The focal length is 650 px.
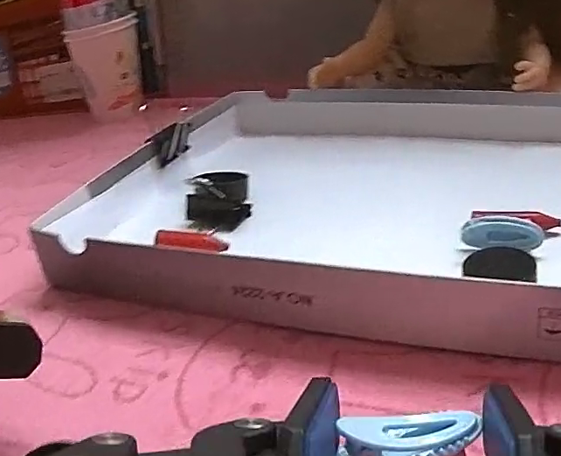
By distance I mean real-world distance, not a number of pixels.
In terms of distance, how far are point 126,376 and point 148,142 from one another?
0.651 feet

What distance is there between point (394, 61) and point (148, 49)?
0.28 metres

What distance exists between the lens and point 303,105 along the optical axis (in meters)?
0.48

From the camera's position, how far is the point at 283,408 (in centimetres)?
23.6

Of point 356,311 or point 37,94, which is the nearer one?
point 356,311

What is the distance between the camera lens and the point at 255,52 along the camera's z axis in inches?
24.35

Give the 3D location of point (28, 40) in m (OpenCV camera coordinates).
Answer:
(-0.302, -0.214, 0.703)

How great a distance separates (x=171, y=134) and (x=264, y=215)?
4.02 inches

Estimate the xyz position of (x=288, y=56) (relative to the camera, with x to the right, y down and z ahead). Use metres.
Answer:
(0.005, -0.162, 0.606)

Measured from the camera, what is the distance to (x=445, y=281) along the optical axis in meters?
0.23

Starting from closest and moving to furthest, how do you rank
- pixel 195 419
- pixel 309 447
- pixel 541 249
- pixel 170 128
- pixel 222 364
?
pixel 309 447
pixel 195 419
pixel 222 364
pixel 541 249
pixel 170 128

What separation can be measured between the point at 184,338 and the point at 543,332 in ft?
0.50

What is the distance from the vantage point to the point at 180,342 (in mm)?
281

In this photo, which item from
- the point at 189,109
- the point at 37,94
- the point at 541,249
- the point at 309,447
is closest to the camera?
the point at 309,447

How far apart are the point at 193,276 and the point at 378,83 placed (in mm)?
289

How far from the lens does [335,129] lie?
1.553 ft

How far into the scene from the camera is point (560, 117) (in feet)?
1.29

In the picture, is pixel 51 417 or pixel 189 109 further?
pixel 189 109

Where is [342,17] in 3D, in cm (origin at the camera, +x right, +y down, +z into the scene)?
(5.2, -19.2, 57.3)

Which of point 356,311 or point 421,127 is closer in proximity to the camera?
point 356,311

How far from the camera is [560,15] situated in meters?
0.43

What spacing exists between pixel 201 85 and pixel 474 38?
0.29 meters

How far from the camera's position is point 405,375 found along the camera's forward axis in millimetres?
239
